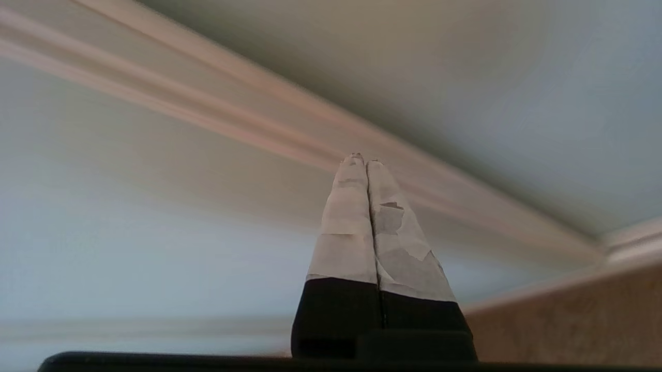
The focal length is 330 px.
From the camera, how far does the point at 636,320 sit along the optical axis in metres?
0.573

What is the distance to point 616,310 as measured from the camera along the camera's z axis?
1.951ft

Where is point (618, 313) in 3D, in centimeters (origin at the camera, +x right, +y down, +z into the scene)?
(51.6, 22.7, 59.1)

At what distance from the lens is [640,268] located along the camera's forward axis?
0.573m

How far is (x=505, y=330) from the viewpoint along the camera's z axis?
71.4cm

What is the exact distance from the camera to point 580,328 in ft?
2.048

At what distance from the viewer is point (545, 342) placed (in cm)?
65.8

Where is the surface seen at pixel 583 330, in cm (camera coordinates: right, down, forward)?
(47.5, 27.1, 62.1)

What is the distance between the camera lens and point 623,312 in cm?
58.9

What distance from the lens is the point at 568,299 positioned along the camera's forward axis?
0.648 meters
